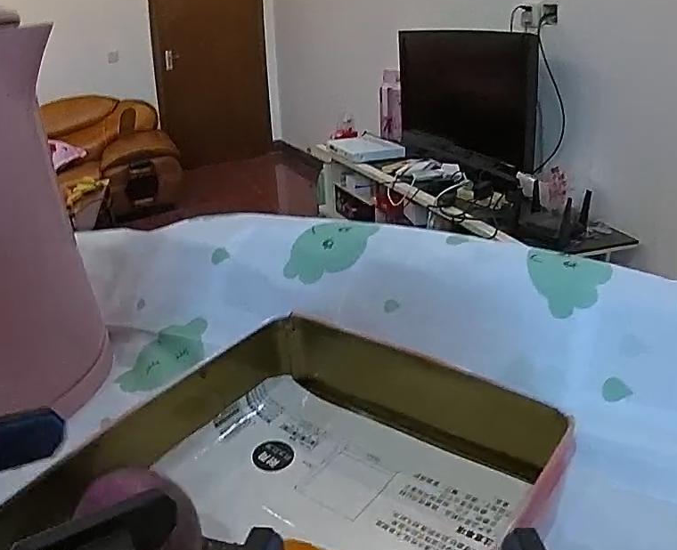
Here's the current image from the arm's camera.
- Need to know if the spot at pixel [110, 3] is further from the camera than the spot at pixel [313, 430]. Reply YES or NO.
- YES
- What depth would a depth sensor at the camera report for the spot at pixel [650, 76] in m?
- ~1.223 m
- I want to know how far the spot at pixel [615, 424] is from the camera. (Unit: m)
- ~0.217 m
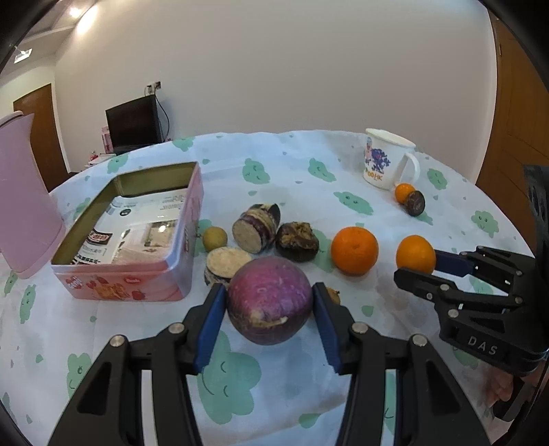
- Need to know if the spot at pixel [271, 343] is further from the camera than the spot at pixel [165, 305]. Reply YES or NO.
- NO
- What depth would a depth sensor at the camera report for the spot at pixel [282, 334] in m?
- ~0.096 m
- I want to know how far the spot at pixel [156, 221] is from the camera. (Unit: m)
- ~0.244 m
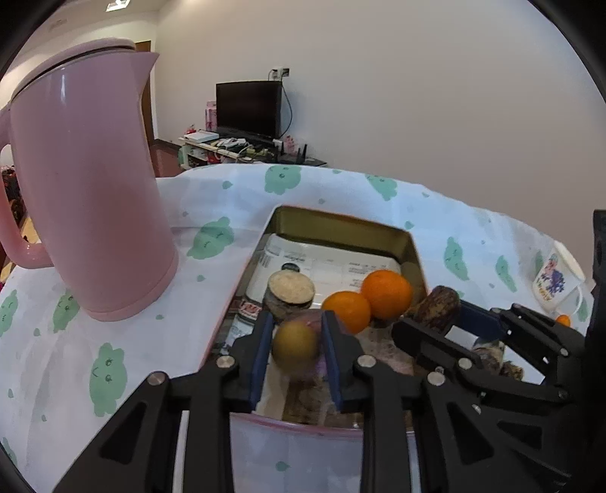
- Need to know if the spot at pixel [160, 368] is further from the camera than the spot at pixel [182, 240]. Reply YES or NO.
- NO
- What depth would a depth sensor at the camera report for the spot at pixel [433, 325] in m?
- ~0.104 m
- I want to know how far the spot at pixel [169, 188] is from the camera. (Unit: m)
- ~0.262 m
